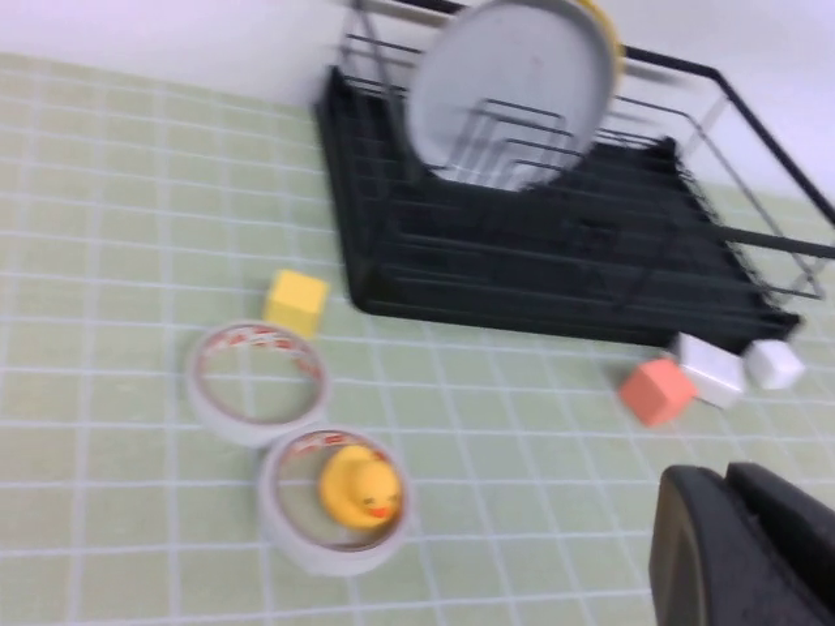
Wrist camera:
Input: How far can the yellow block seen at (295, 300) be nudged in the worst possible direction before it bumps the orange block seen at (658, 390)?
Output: 24.8 cm
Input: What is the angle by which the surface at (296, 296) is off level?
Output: 3°
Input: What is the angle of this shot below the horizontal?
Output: 40°
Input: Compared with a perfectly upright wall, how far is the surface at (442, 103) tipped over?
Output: 6°
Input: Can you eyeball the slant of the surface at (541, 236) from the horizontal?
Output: 2°
